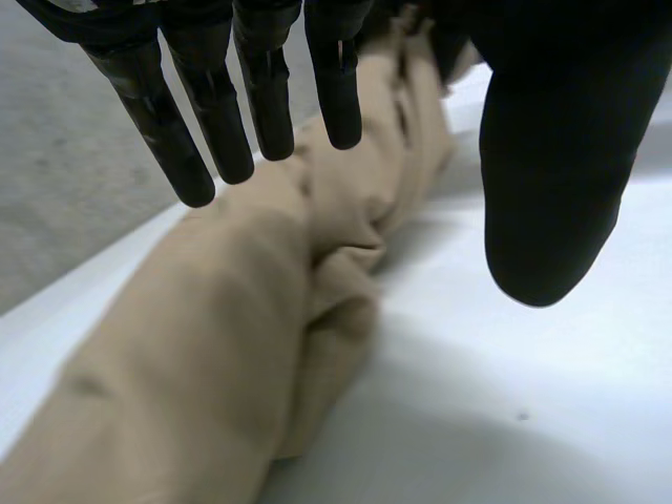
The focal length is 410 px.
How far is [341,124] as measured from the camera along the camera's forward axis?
116 mm
